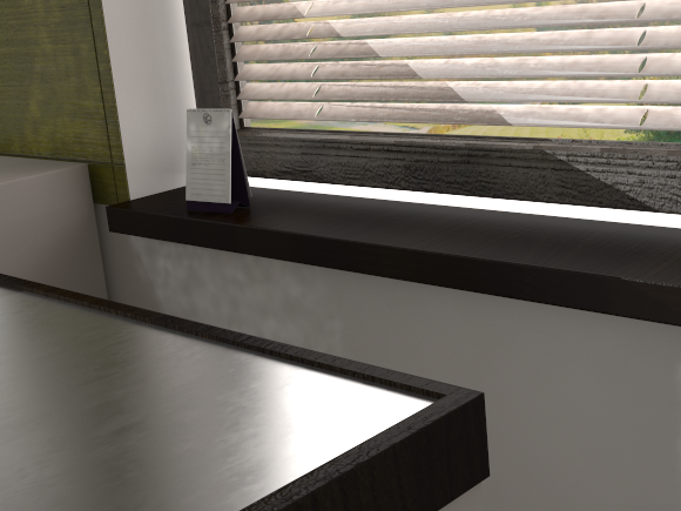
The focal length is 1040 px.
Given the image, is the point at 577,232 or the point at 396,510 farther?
the point at 577,232

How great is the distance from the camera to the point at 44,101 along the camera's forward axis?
204 cm

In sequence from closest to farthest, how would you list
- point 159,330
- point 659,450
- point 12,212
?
point 159,330
point 659,450
point 12,212

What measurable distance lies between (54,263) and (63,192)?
0.44 feet

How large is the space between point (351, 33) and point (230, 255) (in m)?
0.42

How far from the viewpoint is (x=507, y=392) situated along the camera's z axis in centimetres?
142

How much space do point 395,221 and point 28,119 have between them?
927mm

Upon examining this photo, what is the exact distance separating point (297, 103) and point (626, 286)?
840 millimetres

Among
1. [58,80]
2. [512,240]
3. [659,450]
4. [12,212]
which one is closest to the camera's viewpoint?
[659,450]

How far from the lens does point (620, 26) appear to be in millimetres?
10366

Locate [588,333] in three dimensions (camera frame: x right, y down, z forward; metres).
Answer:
(0.31, 0.10, 1.30)

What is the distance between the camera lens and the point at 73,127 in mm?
1994

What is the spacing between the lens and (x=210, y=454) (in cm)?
57

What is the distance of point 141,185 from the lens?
194 cm

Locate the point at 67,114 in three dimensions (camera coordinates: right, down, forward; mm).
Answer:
(-527, -272, 1998)

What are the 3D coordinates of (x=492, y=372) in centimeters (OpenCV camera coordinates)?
(21, 16, 143)

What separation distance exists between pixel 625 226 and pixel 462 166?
28 cm

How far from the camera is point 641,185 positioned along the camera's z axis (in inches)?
53.9

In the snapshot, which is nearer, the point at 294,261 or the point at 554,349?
the point at 554,349

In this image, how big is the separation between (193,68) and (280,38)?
223 mm

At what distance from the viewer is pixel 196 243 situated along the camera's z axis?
5.66ft

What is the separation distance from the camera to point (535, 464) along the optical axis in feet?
4.64

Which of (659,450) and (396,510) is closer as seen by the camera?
(396,510)
